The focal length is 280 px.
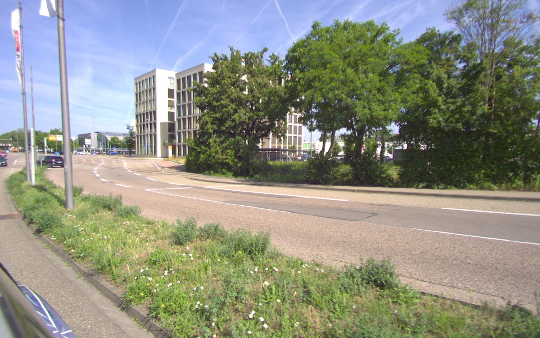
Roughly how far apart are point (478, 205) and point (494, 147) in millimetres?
6737

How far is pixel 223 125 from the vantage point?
31290 millimetres

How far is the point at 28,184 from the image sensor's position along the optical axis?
16288mm

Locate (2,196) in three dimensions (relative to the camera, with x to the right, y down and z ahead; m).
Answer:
(-12.92, 1.36, 13.76)

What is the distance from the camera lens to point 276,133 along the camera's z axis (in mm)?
37896

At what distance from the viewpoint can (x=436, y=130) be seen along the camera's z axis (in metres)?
14.4

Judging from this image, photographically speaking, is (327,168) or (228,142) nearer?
(327,168)

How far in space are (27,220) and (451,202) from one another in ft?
43.1

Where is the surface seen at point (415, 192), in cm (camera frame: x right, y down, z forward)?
(675, 107, 1263)

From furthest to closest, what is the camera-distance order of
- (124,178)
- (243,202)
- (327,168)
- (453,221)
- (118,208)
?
(124,178) → (327,168) → (243,202) → (118,208) → (453,221)

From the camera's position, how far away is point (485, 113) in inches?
516

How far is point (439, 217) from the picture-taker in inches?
279

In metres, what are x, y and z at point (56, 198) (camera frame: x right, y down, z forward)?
(-7.84, 1.11, 10.53)

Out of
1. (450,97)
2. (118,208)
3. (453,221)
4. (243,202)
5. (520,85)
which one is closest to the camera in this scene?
(453,221)

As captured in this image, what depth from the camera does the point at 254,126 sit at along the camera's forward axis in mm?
37530

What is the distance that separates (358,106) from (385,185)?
4.95m

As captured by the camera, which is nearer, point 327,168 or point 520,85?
point 520,85

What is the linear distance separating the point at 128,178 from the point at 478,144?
26152 millimetres

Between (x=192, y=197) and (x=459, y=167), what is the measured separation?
1306 cm

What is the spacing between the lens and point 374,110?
15.1 meters

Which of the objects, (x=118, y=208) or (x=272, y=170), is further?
(x=272, y=170)

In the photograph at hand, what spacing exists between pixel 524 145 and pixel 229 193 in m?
13.7

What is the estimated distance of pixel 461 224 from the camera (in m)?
6.31
